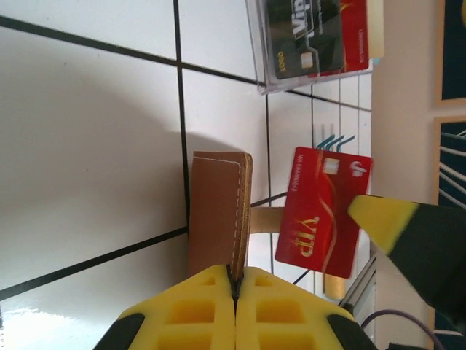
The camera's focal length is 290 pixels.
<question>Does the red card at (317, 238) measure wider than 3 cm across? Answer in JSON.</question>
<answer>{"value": true}</answer>
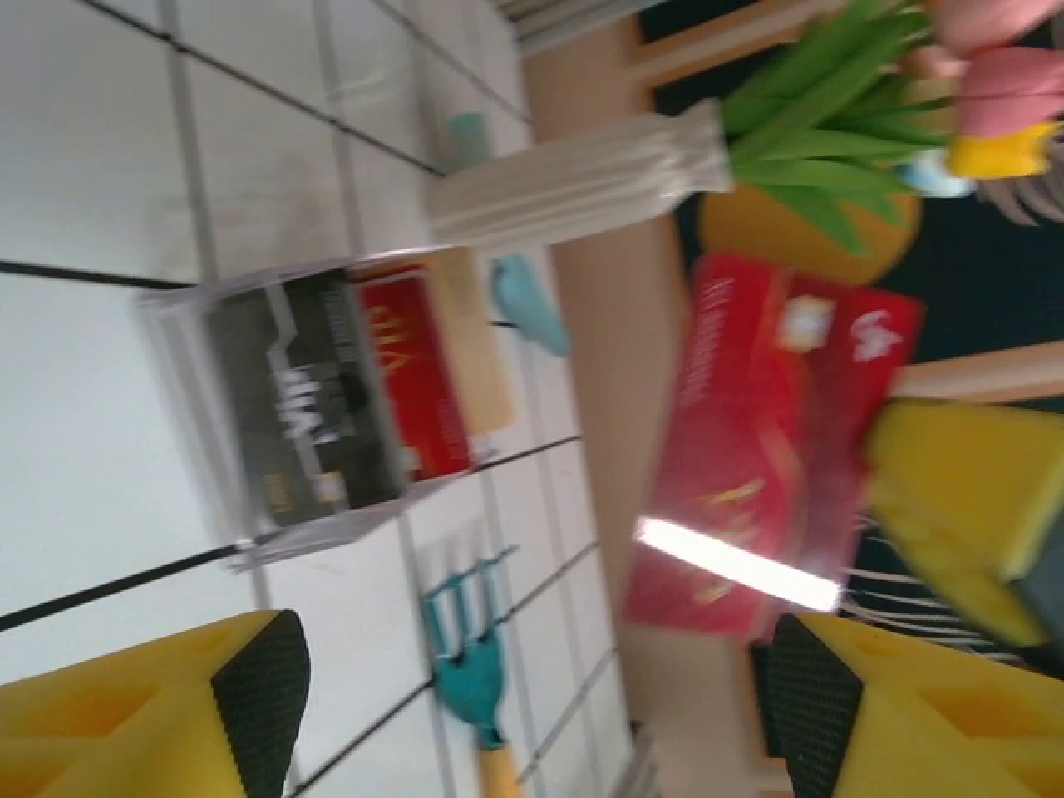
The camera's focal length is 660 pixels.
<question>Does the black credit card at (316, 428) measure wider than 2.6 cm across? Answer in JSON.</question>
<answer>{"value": true}</answer>
